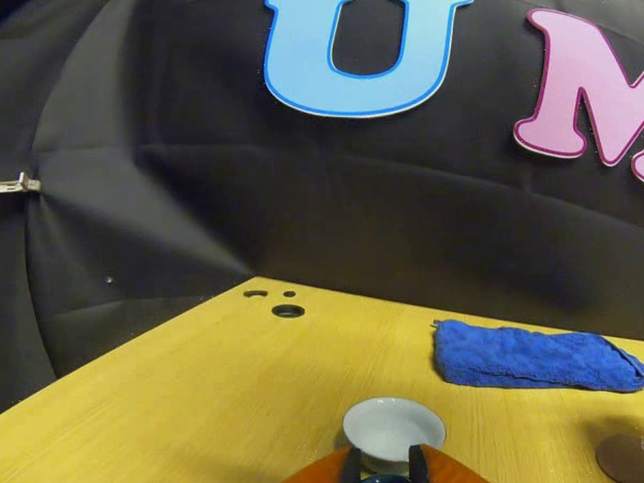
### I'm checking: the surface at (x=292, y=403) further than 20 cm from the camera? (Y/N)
Y

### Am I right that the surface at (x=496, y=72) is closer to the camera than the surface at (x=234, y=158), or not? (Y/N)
Y

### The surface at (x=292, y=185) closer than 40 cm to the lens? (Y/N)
N

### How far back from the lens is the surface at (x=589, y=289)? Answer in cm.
45.4 cm

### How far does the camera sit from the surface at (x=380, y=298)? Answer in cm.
61.8 cm

